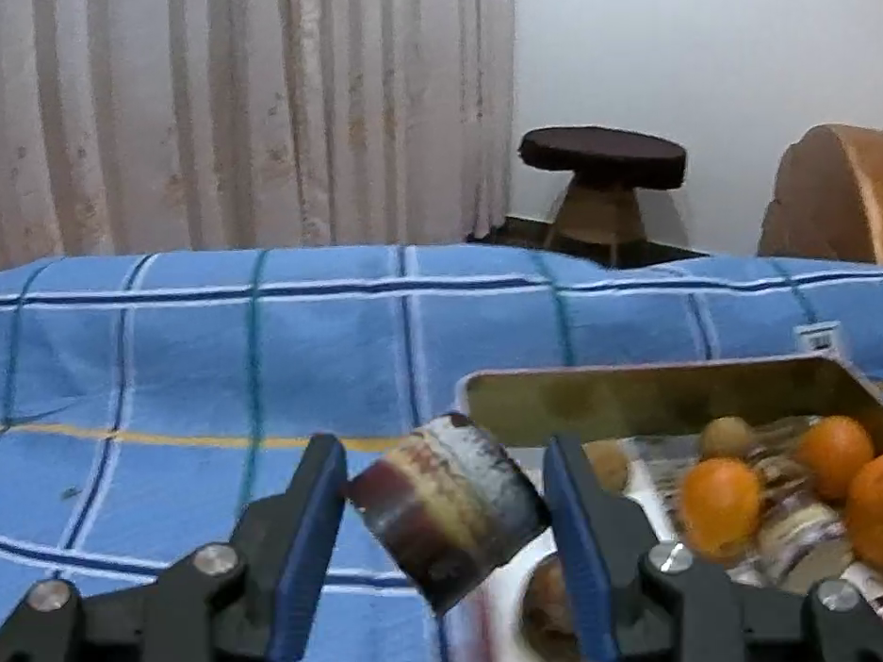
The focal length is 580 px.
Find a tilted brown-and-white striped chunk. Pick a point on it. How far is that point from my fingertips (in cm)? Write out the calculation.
Where the fingertips would meet: pixel (441, 454), depth ~ 13.1 cm
Tilted brown-and-white striped chunk: pixel (449, 518), depth ~ 9.8 cm
Forward = object depth - fingertip depth = 9.8 - 13.1 = -3.3 cm
Right of the fingertips ~ 0.1 cm
Down from the fingertips ~ 0.3 cm
Total distance = sqrt(forward**2 + right**2 + down**2) = sqrt((-3.3)**2 + 0.1**2 + 0.3**2) = 3.3 cm
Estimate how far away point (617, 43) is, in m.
2.15
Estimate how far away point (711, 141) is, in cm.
214.3
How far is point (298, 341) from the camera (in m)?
0.28
